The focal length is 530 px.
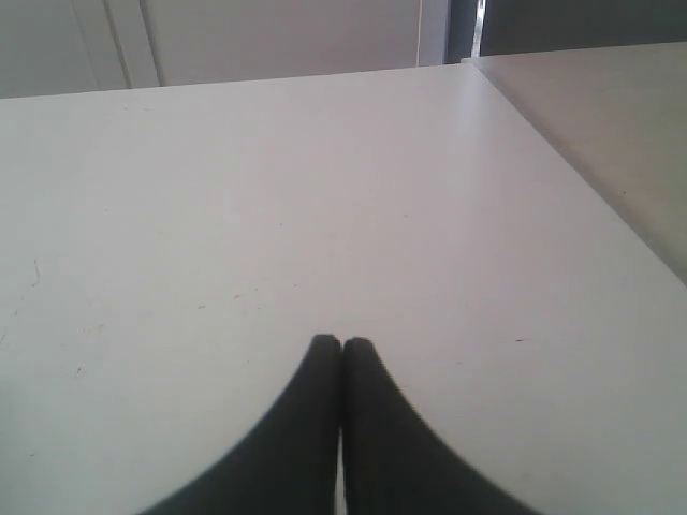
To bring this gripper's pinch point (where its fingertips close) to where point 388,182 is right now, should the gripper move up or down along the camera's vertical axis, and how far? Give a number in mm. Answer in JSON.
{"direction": "up", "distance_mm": 82}

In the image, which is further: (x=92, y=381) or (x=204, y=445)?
(x=92, y=381)

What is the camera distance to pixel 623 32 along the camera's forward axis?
0.892 metres

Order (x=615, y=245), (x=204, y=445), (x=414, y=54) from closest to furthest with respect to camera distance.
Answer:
(x=204, y=445) → (x=615, y=245) → (x=414, y=54)

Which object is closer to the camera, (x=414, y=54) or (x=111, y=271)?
(x=111, y=271)

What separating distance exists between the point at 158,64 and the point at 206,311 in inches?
36.74

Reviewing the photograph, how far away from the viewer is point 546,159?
1.677ft

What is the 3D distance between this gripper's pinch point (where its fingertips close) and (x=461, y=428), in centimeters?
18.8

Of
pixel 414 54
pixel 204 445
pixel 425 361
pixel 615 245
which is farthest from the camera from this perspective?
pixel 414 54

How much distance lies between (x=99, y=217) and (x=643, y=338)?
0.432 metres

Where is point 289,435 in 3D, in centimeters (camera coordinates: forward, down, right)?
(7.7, 2.9, -0.8)

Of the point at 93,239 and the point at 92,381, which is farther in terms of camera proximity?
the point at 93,239

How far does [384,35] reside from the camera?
1112mm

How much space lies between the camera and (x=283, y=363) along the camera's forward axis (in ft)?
1.071

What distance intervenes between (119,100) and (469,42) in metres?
0.699

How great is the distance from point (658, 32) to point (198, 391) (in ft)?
2.889

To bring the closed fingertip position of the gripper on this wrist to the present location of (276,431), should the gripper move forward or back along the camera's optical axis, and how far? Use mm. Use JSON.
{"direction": "back", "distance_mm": 42}

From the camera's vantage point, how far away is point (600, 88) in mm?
638

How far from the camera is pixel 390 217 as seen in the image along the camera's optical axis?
17.62 inches

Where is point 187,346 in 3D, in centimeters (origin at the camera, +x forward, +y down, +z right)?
(34.4, 7.1, -10.0)

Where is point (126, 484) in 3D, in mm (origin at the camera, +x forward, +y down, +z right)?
(272, 126, -110)

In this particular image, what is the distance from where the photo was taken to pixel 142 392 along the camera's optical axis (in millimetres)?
317

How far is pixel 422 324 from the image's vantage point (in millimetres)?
345

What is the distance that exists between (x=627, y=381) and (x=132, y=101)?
2.064 feet

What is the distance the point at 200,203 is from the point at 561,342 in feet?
1.055

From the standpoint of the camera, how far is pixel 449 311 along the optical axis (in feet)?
1.162

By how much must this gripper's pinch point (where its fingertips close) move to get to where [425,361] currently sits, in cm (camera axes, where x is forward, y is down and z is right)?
(20.0, 4.3, 5.1)
